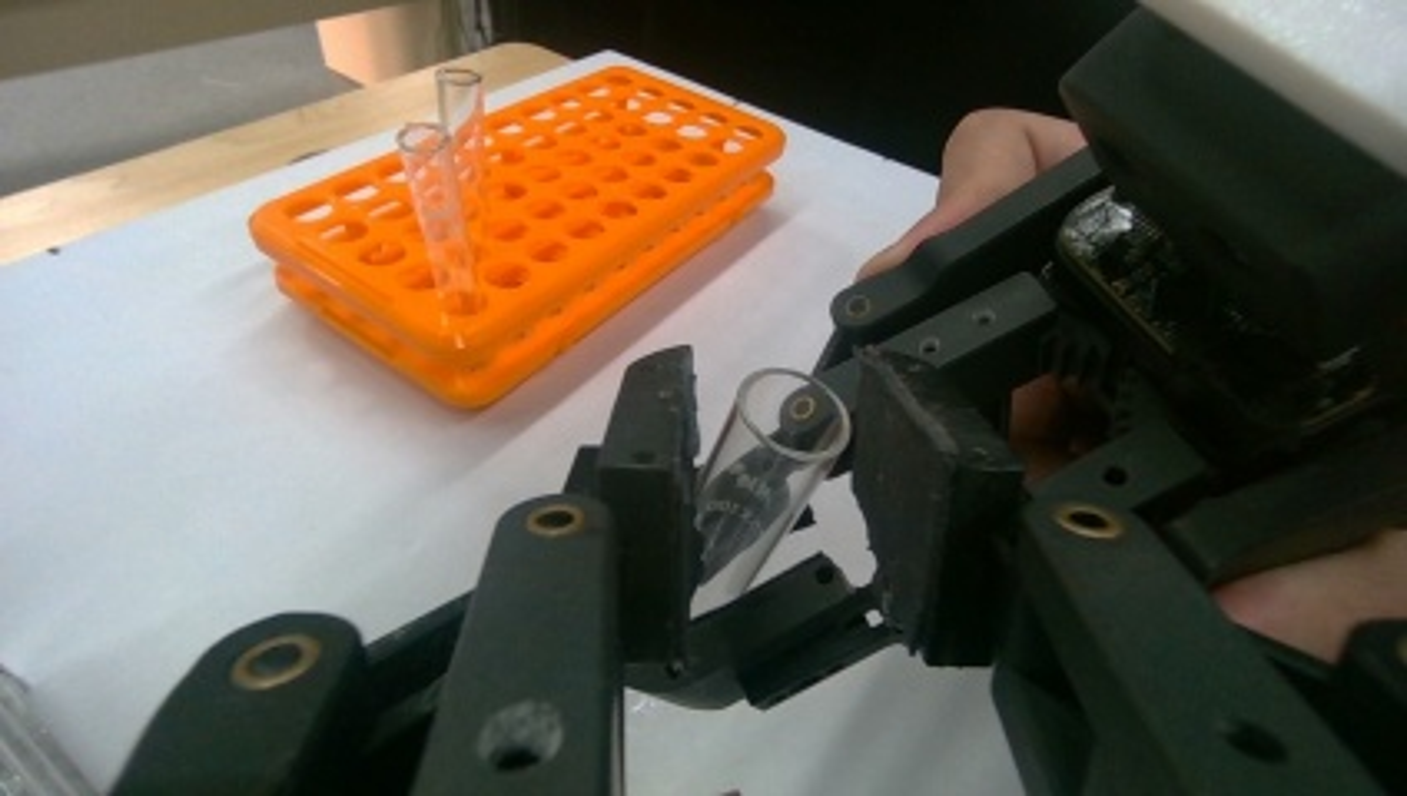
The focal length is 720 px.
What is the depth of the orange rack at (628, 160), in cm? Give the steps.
Actual size ≈ 23.8 cm
Opposite edges: (330, 321), (780, 142)
Size in pixels = √((780 − 330)² + (321 − 142)²) = 484 px
Depth = focal length × actual size / size in pixels = 720 × 23.8 / 484 = 35.4 cm
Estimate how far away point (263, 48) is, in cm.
206.6
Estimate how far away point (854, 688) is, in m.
0.225
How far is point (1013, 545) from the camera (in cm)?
7.3
